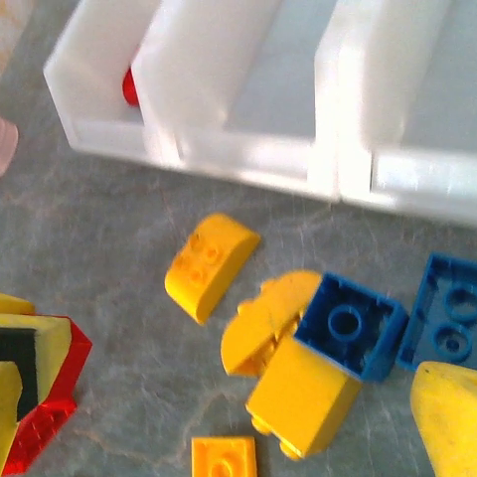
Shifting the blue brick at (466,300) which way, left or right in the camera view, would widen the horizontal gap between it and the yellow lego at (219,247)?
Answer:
right
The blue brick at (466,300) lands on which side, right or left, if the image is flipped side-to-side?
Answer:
left
